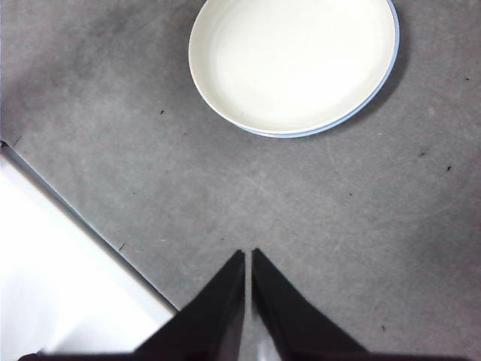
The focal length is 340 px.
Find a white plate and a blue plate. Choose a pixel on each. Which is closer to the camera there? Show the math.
White plate: pixel (293, 60), depth ~ 35.8 cm
Blue plate: pixel (394, 52), depth ~ 30.8 cm
Compare the depths: 30.8 < 35.8
Answer: blue plate
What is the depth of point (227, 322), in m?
0.08
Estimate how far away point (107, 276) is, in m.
0.36
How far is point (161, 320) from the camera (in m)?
0.33
